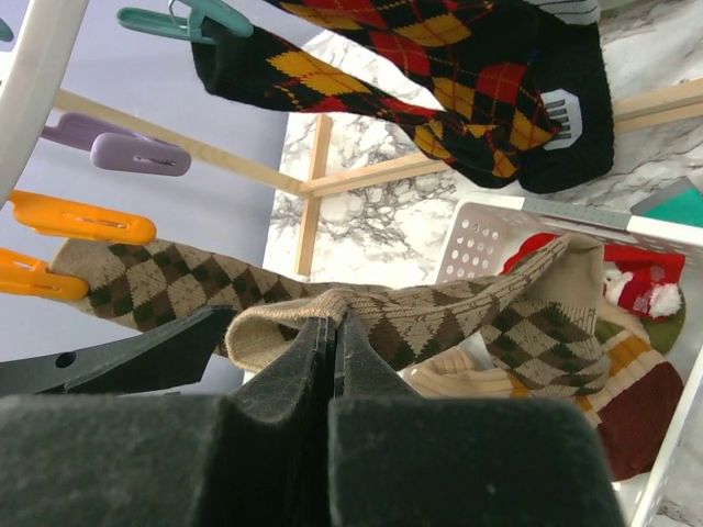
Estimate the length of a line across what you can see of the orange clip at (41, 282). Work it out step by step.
Real size ~ 1.9 cm
Edge pixels: (39, 295), (45, 262)
Apparent size = sqrt((45 - 39)**2 + (295 - 262)**2) = 34 px
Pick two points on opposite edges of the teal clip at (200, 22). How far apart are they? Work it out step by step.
Real size ~ 5.7 cm
Edge pixels: (119, 22), (249, 22)
Apparent size = 249 - 119 = 130 px
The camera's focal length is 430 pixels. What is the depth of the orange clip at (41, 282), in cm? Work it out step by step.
Depth = focal length * real size / apparent size = 430 * 1.9 / 34 = 24.0 cm
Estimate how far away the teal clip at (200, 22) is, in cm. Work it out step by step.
Depth = focal length * real size / apparent size = 430 * 5.7 / 130 = 18.9 cm
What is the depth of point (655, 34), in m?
0.369
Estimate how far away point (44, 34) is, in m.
0.162
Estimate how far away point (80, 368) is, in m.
0.191
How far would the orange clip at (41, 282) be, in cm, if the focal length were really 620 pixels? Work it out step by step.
Depth = focal length * real size / apparent size = 620 * 1.9 / 34 = 34.6 cm
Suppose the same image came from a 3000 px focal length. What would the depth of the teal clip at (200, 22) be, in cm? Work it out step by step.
Depth = focal length * real size / apparent size = 3000 * 5.7 / 130 = 131.5 cm
